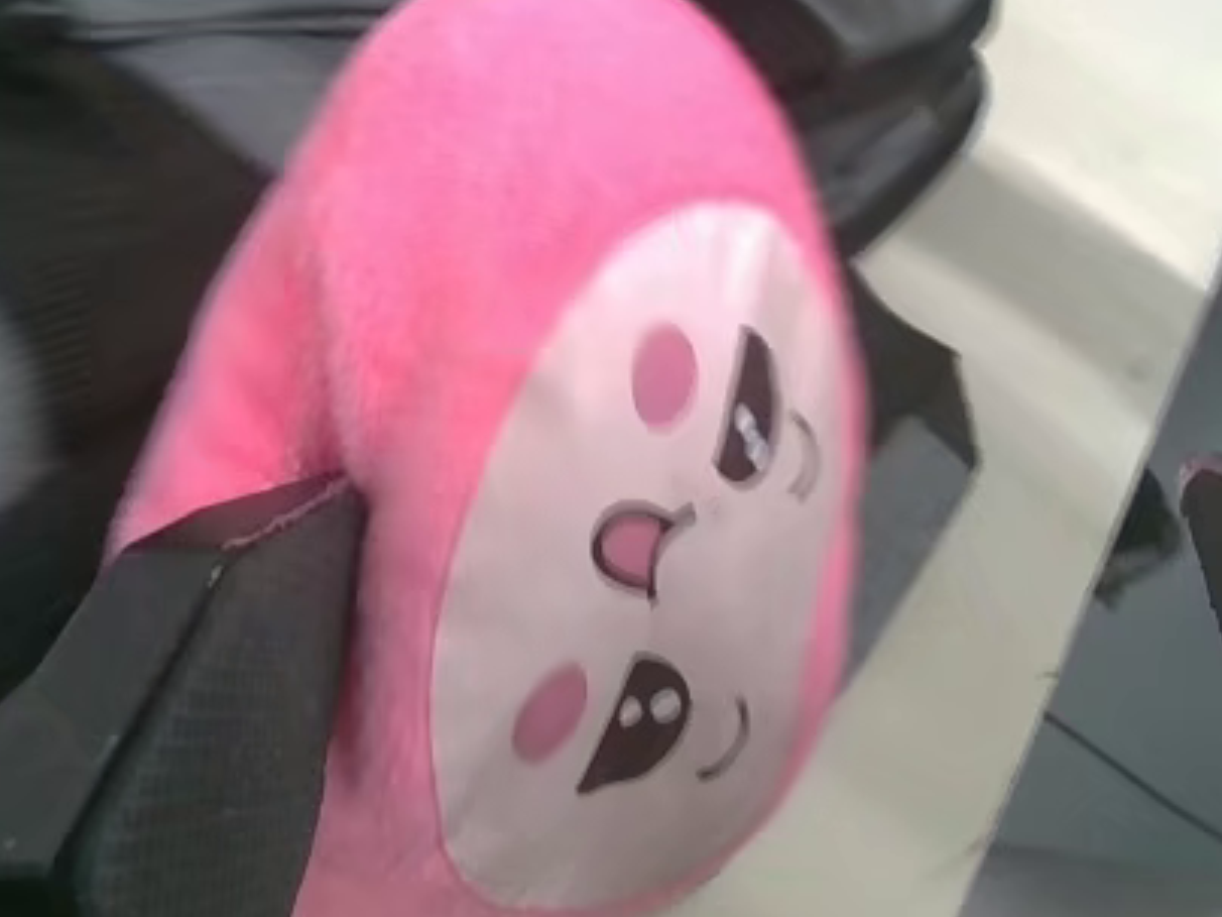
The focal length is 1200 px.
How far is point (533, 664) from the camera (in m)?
0.100
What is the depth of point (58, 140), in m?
0.136
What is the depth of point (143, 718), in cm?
6.2
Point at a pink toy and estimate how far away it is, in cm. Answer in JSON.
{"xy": [527, 298], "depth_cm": 9.7}
